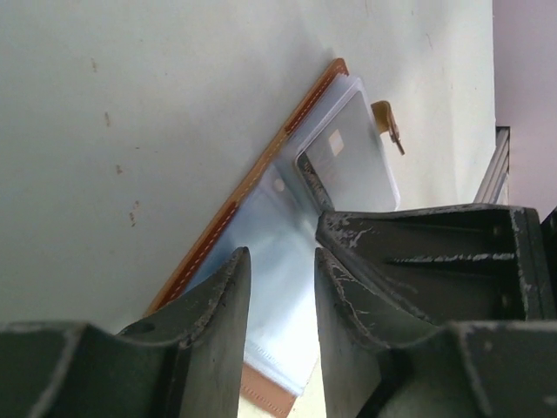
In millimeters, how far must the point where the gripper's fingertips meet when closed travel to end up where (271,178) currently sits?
36

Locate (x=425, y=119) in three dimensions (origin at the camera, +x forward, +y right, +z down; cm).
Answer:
(30.5, 12.1, -7.4)

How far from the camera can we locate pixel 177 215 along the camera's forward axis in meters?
0.13

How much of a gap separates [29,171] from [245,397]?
133 millimetres

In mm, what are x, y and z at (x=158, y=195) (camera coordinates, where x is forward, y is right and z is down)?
(127, -40, -5)

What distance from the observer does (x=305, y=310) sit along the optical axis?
0.20m

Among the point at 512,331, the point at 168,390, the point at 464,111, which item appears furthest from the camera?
the point at 464,111

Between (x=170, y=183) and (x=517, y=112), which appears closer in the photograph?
(x=170, y=183)

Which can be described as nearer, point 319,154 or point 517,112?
point 319,154

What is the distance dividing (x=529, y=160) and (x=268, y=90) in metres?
0.59

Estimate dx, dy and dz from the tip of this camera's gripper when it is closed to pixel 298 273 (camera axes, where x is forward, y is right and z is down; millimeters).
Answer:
(38, 9, 14)

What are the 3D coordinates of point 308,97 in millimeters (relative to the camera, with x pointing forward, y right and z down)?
(181, 15, -54)

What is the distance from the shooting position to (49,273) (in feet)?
0.34

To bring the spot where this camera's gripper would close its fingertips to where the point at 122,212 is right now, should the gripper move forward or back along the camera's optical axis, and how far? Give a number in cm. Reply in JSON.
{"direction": "back", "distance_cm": 3.1}

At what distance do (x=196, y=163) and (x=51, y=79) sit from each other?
0.169 feet

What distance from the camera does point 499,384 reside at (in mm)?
29

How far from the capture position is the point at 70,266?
0.11 metres

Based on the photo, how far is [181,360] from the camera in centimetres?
5.2

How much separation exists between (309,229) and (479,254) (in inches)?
3.01

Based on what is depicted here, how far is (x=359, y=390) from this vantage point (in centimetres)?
6.0

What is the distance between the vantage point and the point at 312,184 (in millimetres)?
178

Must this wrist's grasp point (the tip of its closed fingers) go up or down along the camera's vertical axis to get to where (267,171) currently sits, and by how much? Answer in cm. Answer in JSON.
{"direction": "up", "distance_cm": 3.5}

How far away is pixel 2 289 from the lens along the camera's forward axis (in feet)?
0.32

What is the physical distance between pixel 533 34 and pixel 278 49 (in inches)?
19.05

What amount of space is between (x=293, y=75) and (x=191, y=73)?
2.28 inches

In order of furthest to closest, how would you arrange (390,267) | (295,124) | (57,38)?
(295,124)
(390,267)
(57,38)

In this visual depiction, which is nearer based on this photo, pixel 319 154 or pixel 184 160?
pixel 184 160
